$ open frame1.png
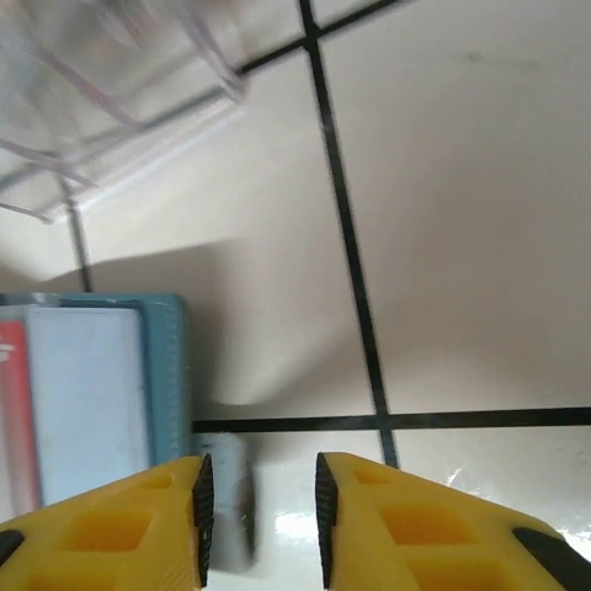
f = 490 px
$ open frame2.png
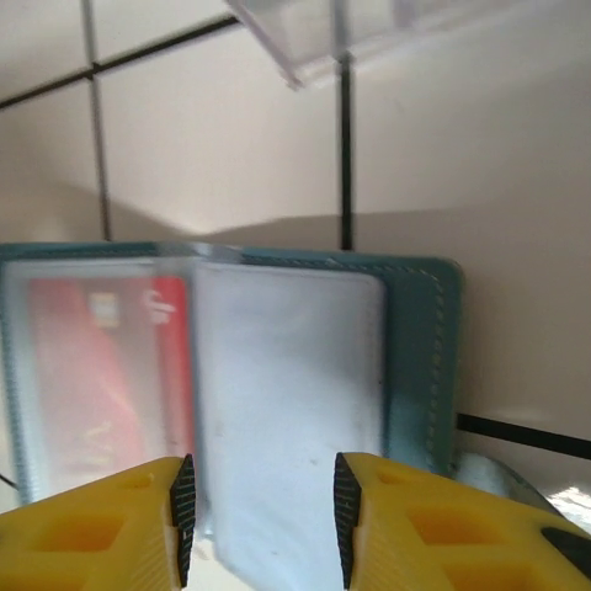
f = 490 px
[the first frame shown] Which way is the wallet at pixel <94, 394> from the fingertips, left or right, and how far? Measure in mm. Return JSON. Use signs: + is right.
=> {"right_mm": -52}
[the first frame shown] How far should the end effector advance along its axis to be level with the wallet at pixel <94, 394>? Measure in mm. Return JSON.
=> {"result_mm": 54}
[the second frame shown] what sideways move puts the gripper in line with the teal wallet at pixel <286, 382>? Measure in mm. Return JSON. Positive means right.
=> {"right_mm": 6}
